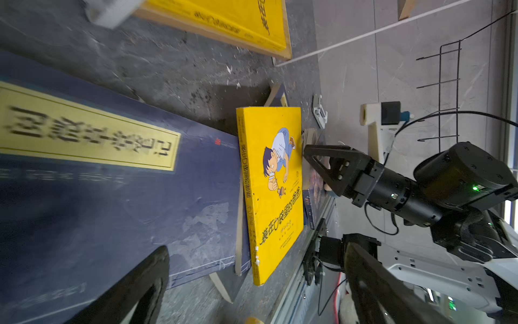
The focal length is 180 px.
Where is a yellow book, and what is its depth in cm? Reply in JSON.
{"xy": [268, 126], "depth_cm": 23.8}
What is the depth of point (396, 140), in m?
0.635
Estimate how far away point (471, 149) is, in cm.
21.9
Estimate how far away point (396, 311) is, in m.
0.060
